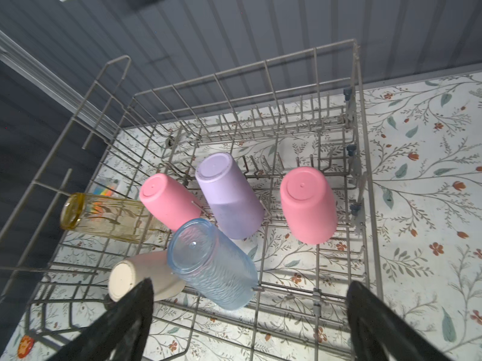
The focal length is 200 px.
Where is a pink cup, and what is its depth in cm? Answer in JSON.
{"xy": [308, 206], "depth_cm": 24.2}
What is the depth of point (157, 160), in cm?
62.6
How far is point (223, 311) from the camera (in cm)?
36.1
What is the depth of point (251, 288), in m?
0.308
